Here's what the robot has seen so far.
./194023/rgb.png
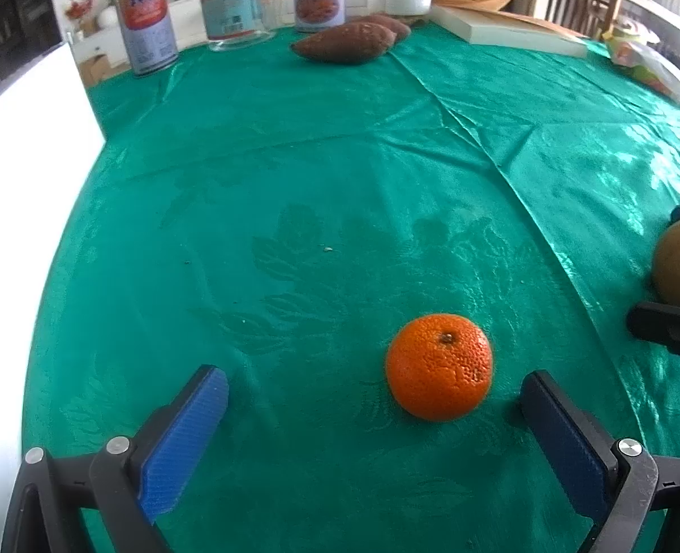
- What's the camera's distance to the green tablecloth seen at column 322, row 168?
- 0.182 metres
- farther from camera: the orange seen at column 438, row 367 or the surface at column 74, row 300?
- The surface at column 74, row 300
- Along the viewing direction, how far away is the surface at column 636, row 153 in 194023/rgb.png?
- 0.194 metres
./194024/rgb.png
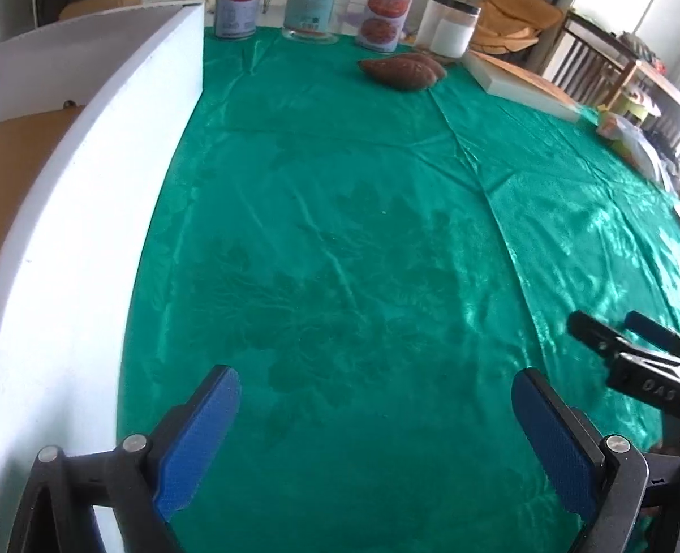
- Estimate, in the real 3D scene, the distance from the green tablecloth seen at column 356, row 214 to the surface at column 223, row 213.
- 0.094 metres
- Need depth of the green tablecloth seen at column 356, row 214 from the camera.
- 0.246 metres
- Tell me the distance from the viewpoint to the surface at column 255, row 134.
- 0.278 metres
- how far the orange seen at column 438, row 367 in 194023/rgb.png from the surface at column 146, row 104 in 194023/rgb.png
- 0.333 metres
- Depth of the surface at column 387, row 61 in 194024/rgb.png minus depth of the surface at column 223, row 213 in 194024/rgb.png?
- 0.127 metres
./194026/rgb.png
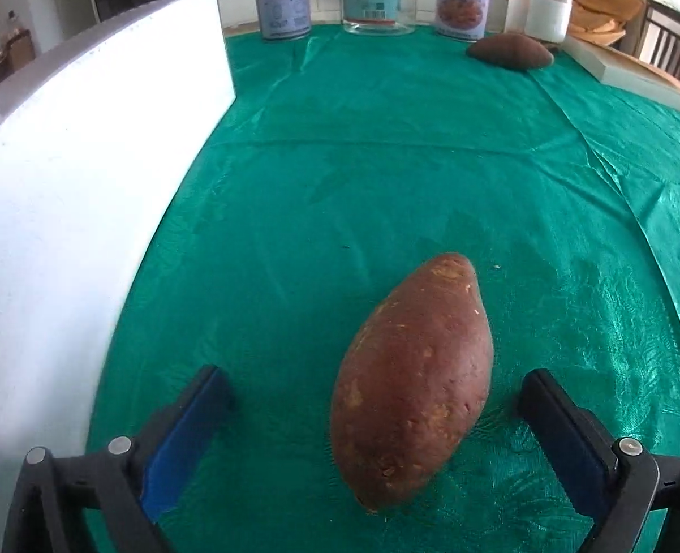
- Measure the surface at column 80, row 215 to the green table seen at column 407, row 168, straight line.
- 0.160 metres
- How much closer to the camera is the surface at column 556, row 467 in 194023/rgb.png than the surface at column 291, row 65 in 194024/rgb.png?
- 0.295 metres
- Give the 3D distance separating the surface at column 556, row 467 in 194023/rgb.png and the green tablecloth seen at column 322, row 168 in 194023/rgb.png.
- 0.171 metres
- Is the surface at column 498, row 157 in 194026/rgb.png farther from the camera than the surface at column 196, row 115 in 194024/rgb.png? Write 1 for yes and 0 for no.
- 0
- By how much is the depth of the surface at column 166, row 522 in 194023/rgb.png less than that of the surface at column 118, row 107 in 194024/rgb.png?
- 0.049 metres
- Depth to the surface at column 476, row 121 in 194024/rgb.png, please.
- 0.372 metres
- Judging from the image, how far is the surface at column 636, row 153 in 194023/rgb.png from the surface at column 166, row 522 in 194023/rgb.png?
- 0.366 metres
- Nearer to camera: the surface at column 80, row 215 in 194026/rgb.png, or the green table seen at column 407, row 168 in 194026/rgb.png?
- The surface at column 80, row 215 in 194026/rgb.png
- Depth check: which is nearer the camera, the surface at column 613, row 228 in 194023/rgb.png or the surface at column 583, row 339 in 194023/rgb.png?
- The surface at column 583, row 339 in 194023/rgb.png
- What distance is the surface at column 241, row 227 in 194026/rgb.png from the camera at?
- 0.162 metres
